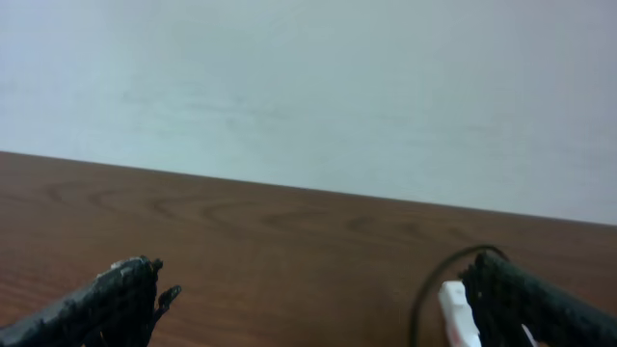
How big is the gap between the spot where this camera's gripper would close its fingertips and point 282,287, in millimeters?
327

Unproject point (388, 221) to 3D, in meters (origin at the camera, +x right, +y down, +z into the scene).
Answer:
(0.140, 0.082, 0.526)

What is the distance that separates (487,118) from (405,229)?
0.222 metres

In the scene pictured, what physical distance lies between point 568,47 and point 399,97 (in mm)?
235

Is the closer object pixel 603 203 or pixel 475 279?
pixel 475 279

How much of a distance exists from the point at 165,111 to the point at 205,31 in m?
0.164

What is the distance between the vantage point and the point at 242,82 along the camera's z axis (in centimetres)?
51.6

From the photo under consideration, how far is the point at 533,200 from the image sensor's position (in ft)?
1.831

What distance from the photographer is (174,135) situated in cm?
58.0

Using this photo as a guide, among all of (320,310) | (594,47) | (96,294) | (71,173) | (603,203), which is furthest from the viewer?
(71,173)

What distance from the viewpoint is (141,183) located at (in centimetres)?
60.4

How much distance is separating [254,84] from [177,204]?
0.248m

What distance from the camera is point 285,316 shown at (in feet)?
1.196

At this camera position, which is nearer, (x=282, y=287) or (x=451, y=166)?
(x=282, y=287)

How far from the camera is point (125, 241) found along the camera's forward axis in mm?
465

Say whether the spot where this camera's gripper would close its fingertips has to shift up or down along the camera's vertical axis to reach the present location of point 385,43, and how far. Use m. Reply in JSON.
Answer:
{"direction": "up", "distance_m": 0.224}

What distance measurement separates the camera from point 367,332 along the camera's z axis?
13.79 inches

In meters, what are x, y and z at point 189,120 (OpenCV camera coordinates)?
(-0.209, -0.094, 0.561)

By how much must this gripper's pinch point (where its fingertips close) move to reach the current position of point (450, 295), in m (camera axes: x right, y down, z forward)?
(0.172, 0.111, 0.273)

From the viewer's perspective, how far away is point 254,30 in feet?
1.557

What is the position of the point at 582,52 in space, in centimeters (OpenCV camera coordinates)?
(39.1, -16.9, 43.7)

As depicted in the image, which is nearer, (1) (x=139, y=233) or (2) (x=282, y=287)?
(2) (x=282, y=287)

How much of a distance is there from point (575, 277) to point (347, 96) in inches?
16.19

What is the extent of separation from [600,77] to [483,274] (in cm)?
55.4

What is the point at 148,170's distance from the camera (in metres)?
0.648

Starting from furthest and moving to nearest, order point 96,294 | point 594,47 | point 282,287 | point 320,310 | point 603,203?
point 603,203 > point 594,47 > point 282,287 > point 320,310 > point 96,294

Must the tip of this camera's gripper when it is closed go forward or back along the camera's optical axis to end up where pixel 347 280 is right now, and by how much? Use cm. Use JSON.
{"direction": "forward", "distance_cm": 32.0}
